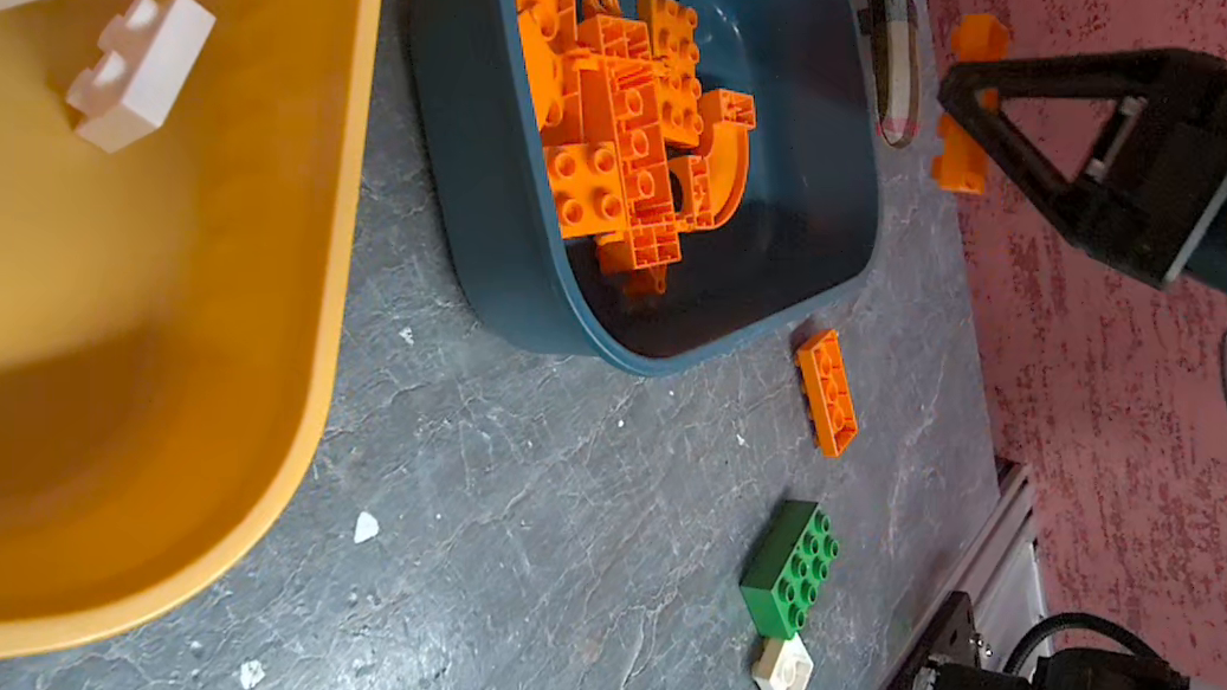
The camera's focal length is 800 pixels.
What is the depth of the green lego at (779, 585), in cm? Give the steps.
True span ≈ 6.8 cm
Edges: (758, 630), (818, 506)
Apparent span = √((818 - 758)² + (630 - 506)²) = 138 px
Depth = focal length × true span / apparent span = 800 × 6.8 / 138 = 39.4 cm
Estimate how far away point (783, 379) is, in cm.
45.4
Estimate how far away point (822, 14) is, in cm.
40.4
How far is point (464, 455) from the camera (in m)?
0.283
